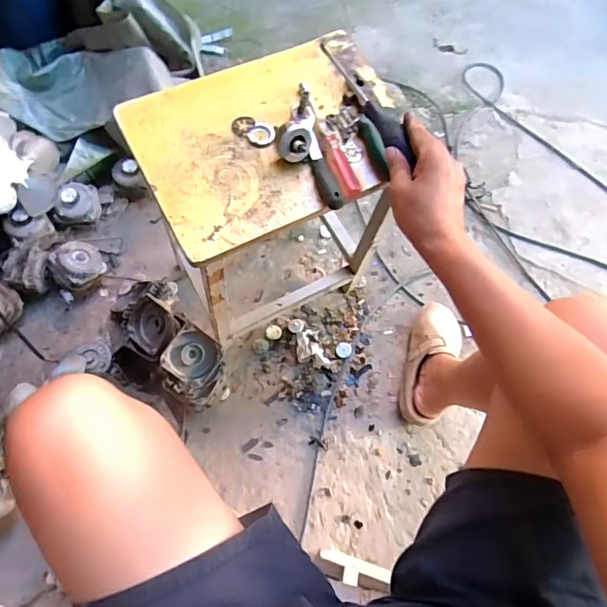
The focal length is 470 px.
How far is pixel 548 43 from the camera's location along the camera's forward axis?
1.256 m

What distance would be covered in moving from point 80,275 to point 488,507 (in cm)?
77.8

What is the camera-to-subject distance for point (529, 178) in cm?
108.1

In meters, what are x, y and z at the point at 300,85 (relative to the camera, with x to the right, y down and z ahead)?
(-0.004, -0.277, 0.595)

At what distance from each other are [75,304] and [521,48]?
50.40 inches

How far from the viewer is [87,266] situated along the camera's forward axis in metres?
0.897

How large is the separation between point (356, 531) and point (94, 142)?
0.905m

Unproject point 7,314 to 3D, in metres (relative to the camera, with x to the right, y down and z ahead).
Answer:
(-0.537, 0.019, 0.837)

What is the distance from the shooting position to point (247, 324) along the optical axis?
2.741ft

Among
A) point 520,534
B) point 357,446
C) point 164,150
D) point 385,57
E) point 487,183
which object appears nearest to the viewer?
point 520,534

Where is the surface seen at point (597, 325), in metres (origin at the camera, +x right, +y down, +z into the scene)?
(0.279, 0.021, 0.448)

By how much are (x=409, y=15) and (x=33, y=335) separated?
1.256m

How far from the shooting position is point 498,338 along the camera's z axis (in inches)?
15.37

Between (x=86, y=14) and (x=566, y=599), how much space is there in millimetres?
1170

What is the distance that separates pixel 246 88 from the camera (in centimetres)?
58.8

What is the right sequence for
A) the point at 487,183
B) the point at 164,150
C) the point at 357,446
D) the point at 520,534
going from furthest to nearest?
the point at 487,183
the point at 357,446
the point at 164,150
the point at 520,534

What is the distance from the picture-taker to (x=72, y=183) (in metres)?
0.944

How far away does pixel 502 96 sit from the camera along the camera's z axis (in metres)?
1.220

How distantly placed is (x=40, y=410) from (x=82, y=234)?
69.2 centimetres

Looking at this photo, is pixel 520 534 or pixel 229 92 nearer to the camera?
pixel 520 534

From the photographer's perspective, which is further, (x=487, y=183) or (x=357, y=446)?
(x=487, y=183)

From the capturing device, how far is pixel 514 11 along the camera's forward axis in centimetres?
130.6

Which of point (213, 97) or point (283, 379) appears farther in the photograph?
point (283, 379)
